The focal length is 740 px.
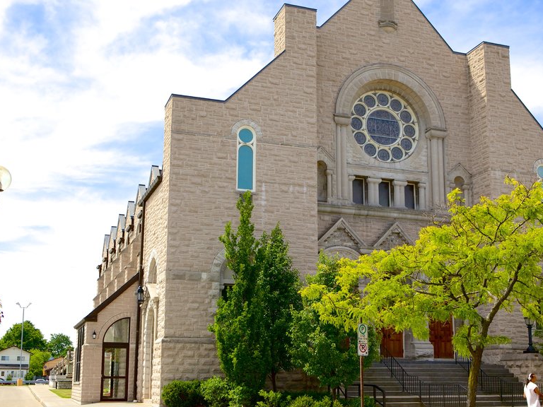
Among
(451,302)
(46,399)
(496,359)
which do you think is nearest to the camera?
(451,302)

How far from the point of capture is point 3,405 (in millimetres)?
29914

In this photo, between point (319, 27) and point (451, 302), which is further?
point (319, 27)

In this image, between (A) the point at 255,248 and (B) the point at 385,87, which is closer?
(A) the point at 255,248

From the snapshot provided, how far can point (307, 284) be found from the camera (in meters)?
24.3

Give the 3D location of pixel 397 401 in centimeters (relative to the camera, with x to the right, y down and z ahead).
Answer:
(373, 587, 2189)

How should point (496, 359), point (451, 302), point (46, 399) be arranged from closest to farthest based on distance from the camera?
point (451, 302) < point (496, 359) < point (46, 399)

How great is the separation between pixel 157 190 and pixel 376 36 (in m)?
10.4

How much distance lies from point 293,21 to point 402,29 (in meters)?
5.21

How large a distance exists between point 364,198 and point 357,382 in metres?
7.75

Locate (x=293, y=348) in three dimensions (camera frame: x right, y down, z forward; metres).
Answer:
(0.63, 4.10, 20.93)

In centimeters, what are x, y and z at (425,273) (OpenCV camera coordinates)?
(381, 172, 1829)

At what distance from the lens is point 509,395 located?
2412cm

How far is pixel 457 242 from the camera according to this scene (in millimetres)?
17886

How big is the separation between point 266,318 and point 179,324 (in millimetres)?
3157

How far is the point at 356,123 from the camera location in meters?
28.4

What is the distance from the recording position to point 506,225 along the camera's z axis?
17.8 meters

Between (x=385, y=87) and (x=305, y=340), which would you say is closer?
(x=305, y=340)

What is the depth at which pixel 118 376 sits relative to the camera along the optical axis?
90.8ft

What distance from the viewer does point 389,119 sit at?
95.4 ft

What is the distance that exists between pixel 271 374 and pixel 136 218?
14770mm

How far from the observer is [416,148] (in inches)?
1137

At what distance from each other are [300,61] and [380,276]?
10308 millimetres
